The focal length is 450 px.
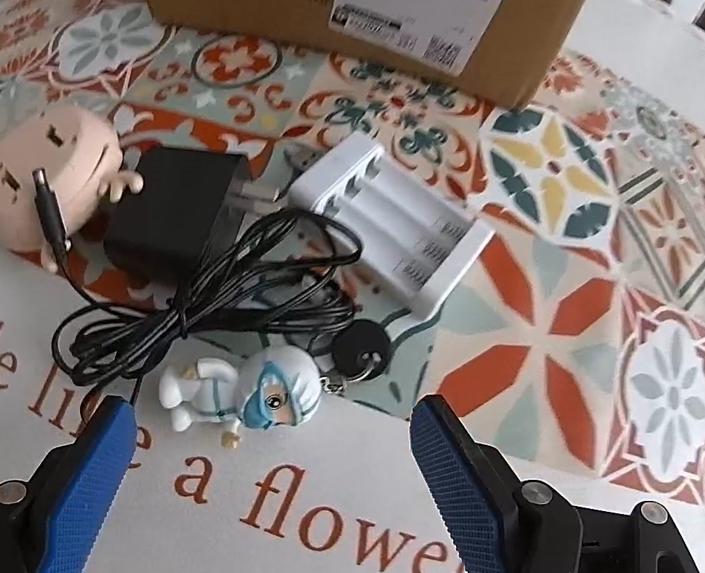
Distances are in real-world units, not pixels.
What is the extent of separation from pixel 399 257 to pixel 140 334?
0.10 meters

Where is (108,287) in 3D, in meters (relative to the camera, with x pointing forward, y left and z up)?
(0.161, 0.097, -0.001)

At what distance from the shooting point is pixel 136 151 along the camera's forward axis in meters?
0.19

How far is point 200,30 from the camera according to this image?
0.753 ft

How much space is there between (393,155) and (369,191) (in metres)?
0.03

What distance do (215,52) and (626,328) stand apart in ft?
0.86

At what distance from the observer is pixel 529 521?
0.07 m

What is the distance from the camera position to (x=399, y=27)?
20.2cm

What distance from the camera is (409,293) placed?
0.17 m

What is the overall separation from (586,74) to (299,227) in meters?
0.25

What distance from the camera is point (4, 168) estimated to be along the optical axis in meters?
0.14

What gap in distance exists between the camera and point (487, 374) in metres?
0.17

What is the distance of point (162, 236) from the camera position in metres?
0.14

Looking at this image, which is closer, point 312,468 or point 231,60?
point 312,468

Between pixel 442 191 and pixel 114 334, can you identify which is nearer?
pixel 114 334

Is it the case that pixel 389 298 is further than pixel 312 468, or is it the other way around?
pixel 389 298

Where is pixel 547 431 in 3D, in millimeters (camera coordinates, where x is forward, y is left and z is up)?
(166, -82, -58)

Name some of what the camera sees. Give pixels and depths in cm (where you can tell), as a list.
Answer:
- black power adapter (180, 212): 14.7 cm
- pink round toy (36, 144): 14.4 cm
- small white-and-blue figurine keychain (245, 394): 13.1 cm
- tangled cable (209, 314)
- white battery charger (394, 220): 18.3 cm
